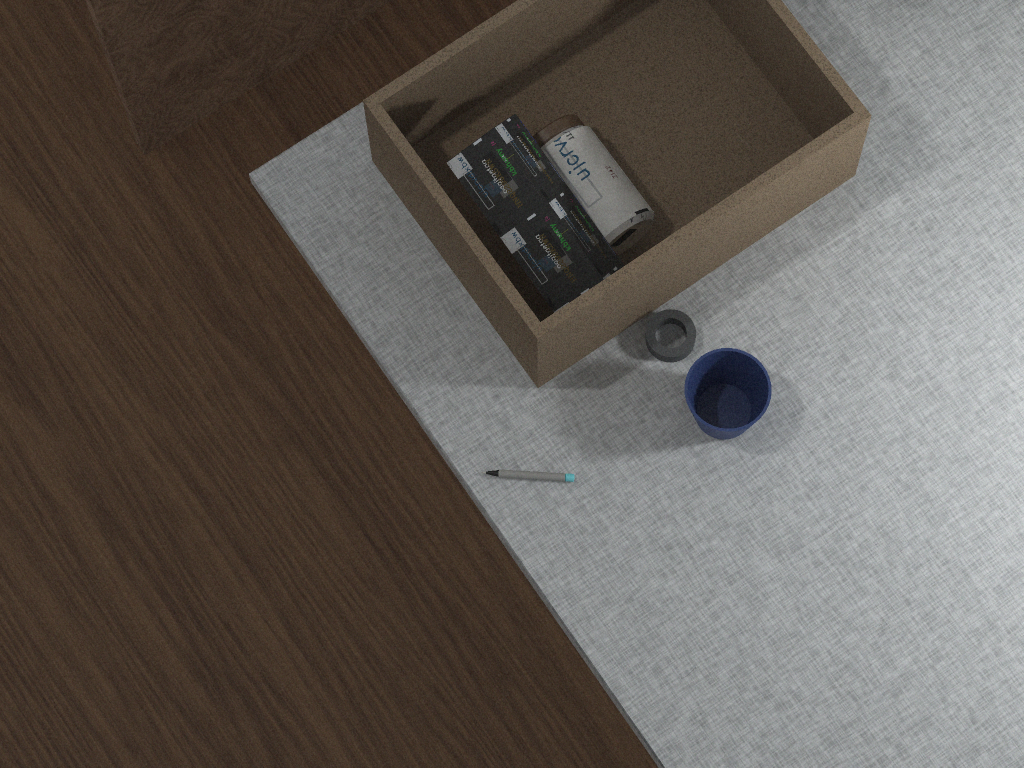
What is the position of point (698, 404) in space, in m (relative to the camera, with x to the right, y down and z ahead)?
(0.188, 0.021, 3.128)

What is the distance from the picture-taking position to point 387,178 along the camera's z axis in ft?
10.470

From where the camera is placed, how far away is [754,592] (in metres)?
3.077

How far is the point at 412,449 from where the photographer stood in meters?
3.851

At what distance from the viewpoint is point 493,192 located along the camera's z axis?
3.052 m

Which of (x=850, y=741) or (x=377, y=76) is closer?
(x=850, y=741)

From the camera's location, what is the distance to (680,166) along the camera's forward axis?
3.201 meters

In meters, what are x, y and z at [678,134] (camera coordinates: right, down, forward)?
(0.173, -0.259, 3.211)

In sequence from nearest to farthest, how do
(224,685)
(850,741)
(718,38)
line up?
(850,741), (718,38), (224,685)

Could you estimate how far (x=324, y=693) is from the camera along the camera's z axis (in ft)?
12.355

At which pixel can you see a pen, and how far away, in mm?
(531,475), 3105 mm

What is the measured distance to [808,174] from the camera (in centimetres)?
308.0

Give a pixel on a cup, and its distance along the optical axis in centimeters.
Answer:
(727, 392), 313.1 centimeters

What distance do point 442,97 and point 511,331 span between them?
256 millimetres

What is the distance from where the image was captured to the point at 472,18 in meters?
4.013

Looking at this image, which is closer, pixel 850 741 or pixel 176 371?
pixel 850 741

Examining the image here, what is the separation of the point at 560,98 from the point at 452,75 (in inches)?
6.39

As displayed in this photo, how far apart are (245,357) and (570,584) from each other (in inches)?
36.48

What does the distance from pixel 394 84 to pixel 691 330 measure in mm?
392
